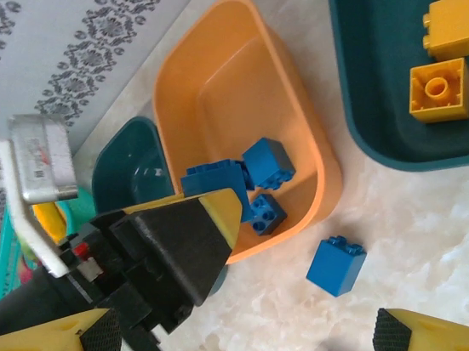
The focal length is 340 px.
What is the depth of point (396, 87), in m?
0.28
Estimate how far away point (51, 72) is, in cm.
48.2
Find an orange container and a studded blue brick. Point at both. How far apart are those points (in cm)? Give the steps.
Orange container: at (230, 89), depth ≈ 39.6 cm
Studded blue brick: at (337, 261), depth ≈ 27.7 cm
Gap across the image ≈ 20.5 cm
Depth gap = 39.6 - 27.7 = 11.9 cm
Distance = √(gap across the image² + depth gap²) = √(20.5² + 11.9²) = 23.7 cm
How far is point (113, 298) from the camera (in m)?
0.15
